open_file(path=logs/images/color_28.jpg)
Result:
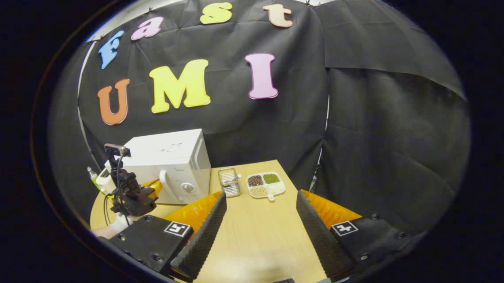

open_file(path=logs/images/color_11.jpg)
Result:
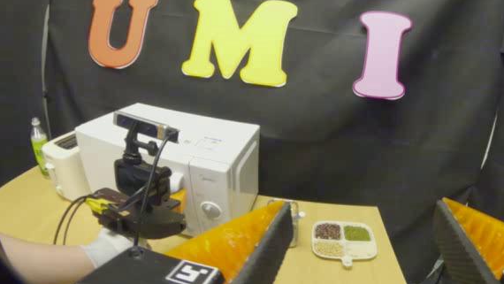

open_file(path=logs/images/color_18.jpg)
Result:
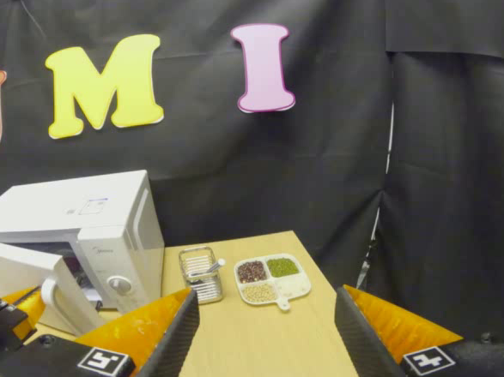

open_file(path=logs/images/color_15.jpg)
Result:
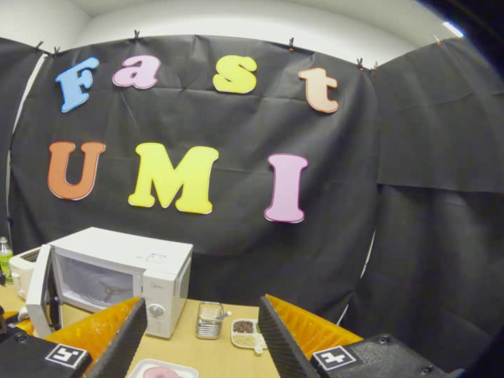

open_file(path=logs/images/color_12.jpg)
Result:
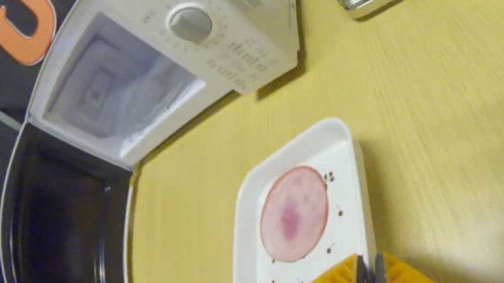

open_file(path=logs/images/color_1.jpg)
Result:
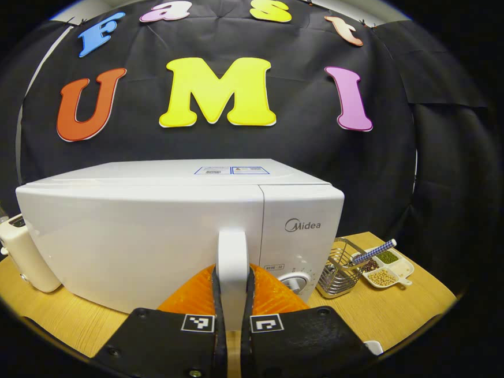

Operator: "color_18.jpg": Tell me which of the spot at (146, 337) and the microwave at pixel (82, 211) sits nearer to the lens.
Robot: spot at (146, 337)
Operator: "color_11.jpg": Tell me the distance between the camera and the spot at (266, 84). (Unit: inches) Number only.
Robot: 35.4
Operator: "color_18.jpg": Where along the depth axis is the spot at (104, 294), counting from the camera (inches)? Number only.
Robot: 17.7
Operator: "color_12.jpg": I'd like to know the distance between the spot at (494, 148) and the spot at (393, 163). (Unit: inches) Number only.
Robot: 2.9
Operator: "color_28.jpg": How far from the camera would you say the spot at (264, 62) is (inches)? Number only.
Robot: 26.7
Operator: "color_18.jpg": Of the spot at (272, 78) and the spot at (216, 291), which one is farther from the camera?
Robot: spot at (272, 78)
